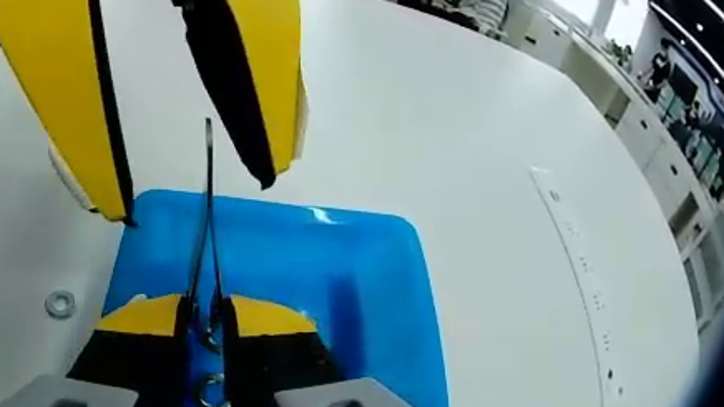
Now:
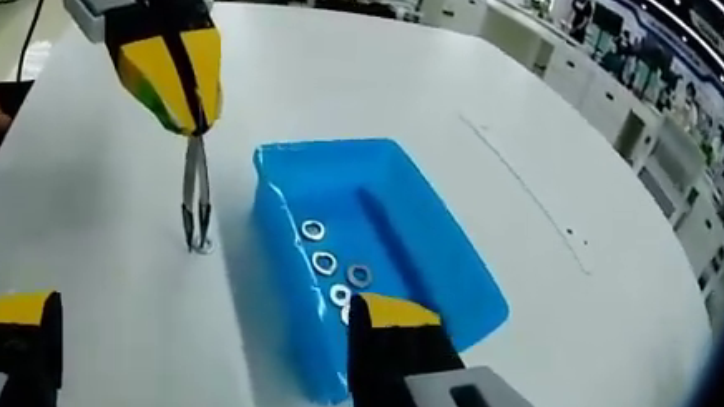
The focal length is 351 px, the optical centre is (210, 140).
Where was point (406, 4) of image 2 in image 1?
[489, 20]
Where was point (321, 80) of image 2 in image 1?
[358, 87]
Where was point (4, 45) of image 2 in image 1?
out of view
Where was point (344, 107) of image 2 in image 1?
[376, 132]
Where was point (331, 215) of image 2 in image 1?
hidden
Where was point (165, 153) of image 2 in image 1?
hidden
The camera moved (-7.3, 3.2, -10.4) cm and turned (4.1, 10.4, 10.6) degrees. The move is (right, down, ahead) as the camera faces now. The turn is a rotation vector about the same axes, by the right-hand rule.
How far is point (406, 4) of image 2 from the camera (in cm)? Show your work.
Same point in image 1: (489, 20)
Lens distortion: too large to triangulate
Depth by eye ≈ 183.3 cm
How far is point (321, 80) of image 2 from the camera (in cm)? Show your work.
Same point in image 1: (358, 87)
Lens distortion: too large to triangulate
Depth by eye ≈ 44.8 cm
